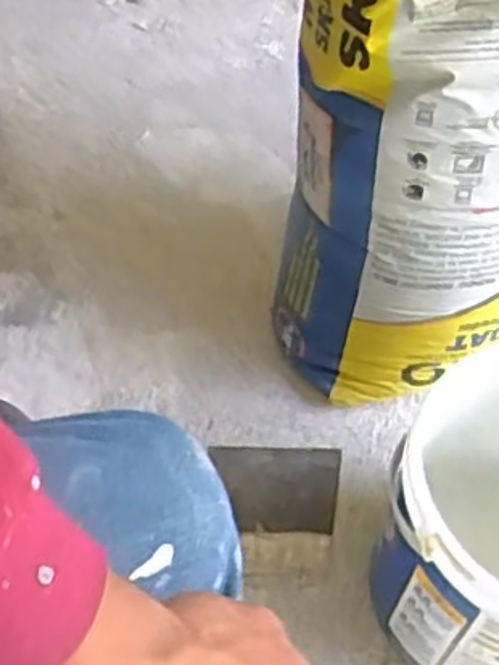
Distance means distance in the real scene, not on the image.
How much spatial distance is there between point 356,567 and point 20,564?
42.1 cm

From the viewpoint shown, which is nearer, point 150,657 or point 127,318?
point 150,657

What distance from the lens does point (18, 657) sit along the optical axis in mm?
323

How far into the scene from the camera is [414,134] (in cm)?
54.6

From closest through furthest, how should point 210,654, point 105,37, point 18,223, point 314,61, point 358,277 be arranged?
point 210,654
point 314,61
point 358,277
point 18,223
point 105,37

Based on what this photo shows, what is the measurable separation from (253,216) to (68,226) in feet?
0.561

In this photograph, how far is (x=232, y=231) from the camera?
85.6 cm

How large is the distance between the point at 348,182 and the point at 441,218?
6.6cm

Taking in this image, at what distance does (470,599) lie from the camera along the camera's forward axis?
515 mm

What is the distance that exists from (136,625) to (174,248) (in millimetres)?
529

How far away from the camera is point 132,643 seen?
344mm

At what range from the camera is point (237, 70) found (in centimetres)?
99.2

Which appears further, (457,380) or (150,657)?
(457,380)

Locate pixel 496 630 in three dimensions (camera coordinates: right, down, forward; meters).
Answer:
(0.139, 0.165, 0.533)

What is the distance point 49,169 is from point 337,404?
36.8cm

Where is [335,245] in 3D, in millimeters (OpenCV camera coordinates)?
(62, -63, 665)

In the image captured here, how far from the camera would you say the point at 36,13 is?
1.019 meters

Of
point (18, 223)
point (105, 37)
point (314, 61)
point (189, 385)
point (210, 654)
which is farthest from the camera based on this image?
point (105, 37)

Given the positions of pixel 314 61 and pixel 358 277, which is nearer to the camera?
pixel 314 61

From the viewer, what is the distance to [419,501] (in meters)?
0.526

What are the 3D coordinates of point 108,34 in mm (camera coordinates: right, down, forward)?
(-156, -329, 1005)

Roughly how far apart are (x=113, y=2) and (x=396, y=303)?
0.571 meters

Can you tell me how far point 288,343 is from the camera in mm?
774
